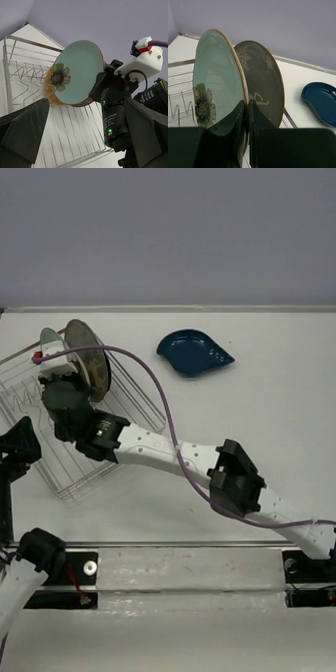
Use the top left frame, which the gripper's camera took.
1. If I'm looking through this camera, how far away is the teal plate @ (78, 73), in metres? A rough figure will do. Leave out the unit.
0.41
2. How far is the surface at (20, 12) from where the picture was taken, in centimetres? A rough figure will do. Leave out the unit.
61
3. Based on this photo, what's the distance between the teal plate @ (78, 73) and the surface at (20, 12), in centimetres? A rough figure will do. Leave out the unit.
43
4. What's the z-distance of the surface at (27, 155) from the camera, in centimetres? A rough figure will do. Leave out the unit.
10
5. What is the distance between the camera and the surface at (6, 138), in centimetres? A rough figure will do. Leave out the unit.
8
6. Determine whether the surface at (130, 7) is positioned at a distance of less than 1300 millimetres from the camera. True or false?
true
